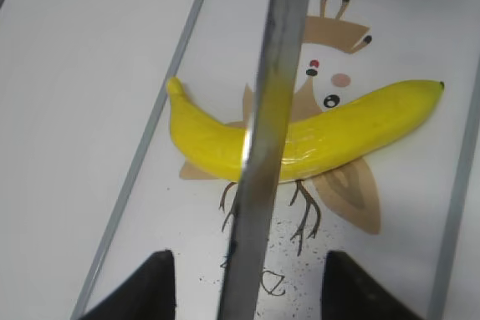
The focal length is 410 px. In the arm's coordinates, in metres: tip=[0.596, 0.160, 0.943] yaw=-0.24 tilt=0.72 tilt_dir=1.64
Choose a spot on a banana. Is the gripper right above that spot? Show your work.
Banana: at (323, 141)
Where the gripper would land: (306, 299)
Gap right in the image ≈ 0.017 m
Gap up in the image ≈ 0.091 m
Image right, in the arm's axes = (cos(yaw), sin(yaw)) = (cos(-0.24), sin(-0.24)) = (0.971, -0.238)
Image up, in the arm's axes = (-sin(yaw), cos(yaw)) = (0.238, 0.971)
Move = gap right × image right + gap up × image up = 0.017 × (0.971, -0.238) + 0.091 × (0.238, 0.971) = (0.038, 0.084) m
New position = tip + move = (0.596, 0.160) + (0.038, 0.084) = (0.634, 0.244) m
Distance to move = √(0.038² + 0.084²) = 0.092 m
Lined up (within 0.02 m)? 0.092 ≥ 0.02, so no
